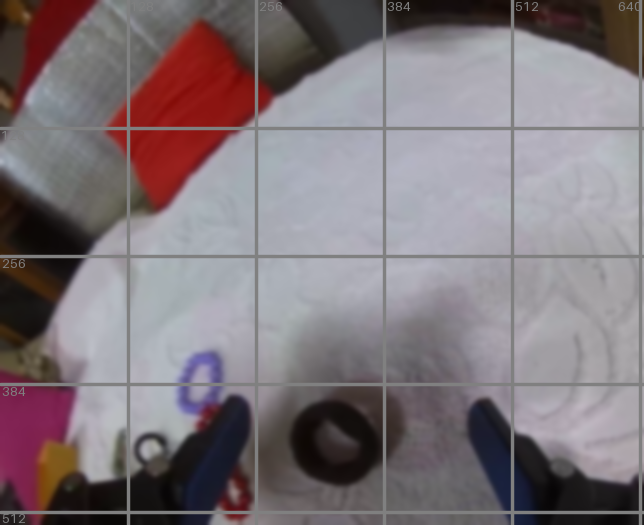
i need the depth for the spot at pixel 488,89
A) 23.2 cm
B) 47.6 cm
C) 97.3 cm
A

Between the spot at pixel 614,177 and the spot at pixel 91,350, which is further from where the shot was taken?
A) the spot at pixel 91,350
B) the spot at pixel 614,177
A

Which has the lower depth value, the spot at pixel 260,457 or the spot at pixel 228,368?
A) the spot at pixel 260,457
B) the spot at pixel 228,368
A

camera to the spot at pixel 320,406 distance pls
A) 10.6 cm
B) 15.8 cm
B

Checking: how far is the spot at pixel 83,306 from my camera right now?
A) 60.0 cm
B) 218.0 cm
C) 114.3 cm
A

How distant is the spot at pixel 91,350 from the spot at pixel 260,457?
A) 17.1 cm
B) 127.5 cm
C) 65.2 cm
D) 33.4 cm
C

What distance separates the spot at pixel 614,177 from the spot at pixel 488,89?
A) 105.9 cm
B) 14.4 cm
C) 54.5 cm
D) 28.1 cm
B

